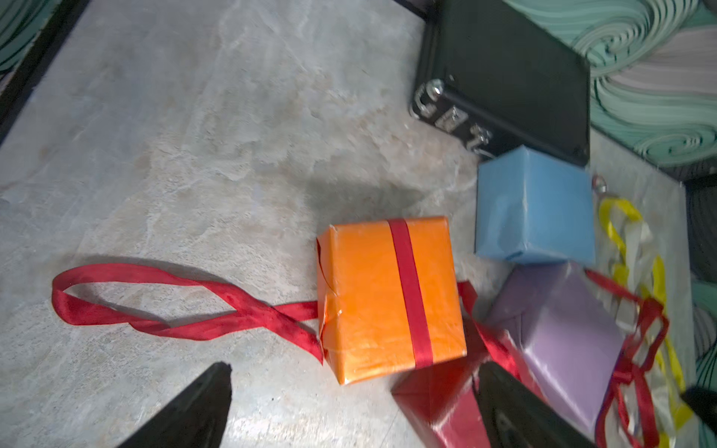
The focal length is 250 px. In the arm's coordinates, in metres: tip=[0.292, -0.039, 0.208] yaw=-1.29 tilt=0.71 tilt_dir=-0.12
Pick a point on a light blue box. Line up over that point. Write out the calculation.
Light blue box: at (536, 205)
Going straight down, the gripper lands at: (297, 308)
Gap right in the image ≈ 0.287 m
Gap up in the image ≈ 0.116 m
Image right, in the arm's axes = (cos(yaw), sin(yaw)) = (cos(-1.29), sin(-1.29)) = (0.277, -0.961)
Image up, in the arm's axes = (-sin(yaw), cos(yaw)) = (0.961, 0.277)
Move = gap right · image right + gap up · image up = 0.287 · (0.277, -0.961) + 0.116 · (0.961, 0.277) = (0.191, -0.244) m
Goal = tip + move = (0.292, -0.039) + (0.191, -0.244) = (0.483, -0.283) m
Length of the move = √(0.191² + (-0.244)²) = 0.310 m
Lined up already (within 0.02 m)? 0.310 ≥ 0.02, so no
